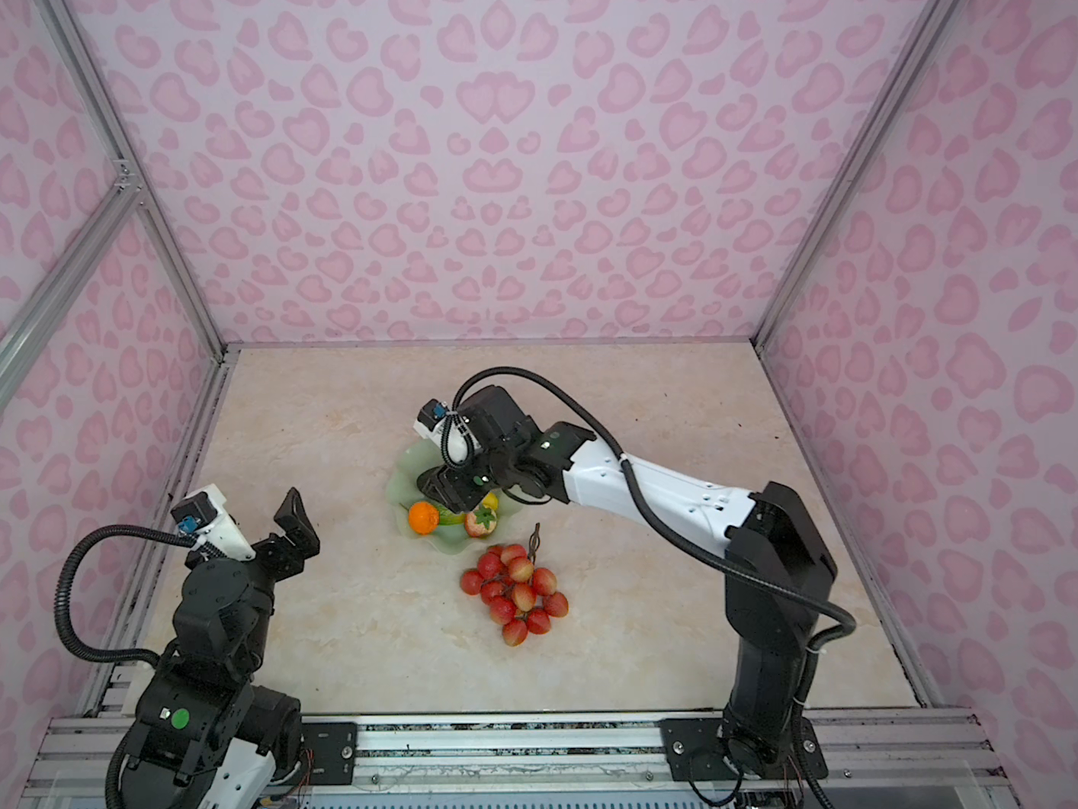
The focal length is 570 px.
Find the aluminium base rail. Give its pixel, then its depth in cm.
(902, 764), 74.1 cm
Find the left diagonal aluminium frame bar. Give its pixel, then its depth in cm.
(123, 195), 90.4 cm
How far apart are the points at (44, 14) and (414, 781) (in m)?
1.115
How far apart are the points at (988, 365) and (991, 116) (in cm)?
32.4
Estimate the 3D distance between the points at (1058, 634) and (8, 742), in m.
1.268
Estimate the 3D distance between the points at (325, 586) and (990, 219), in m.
1.060
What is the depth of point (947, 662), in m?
0.824
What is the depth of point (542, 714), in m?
0.782
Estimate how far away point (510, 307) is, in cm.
120.4
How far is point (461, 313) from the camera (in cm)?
120.7
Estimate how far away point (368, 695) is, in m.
0.805
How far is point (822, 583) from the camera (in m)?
0.502
